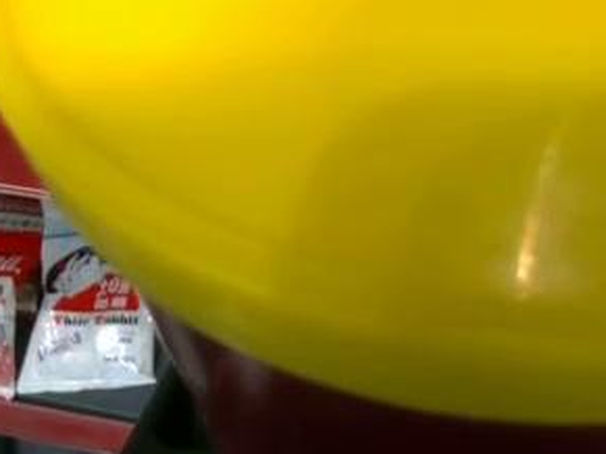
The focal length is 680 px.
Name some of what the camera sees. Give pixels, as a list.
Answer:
- yellow lid (509,123)

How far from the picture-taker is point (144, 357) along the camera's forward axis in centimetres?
66.8

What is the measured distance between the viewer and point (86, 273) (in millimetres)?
697

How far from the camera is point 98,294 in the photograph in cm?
68.5

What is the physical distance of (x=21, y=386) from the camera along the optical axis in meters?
0.673

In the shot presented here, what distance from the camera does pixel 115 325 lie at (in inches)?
26.50

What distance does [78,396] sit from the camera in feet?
2.179
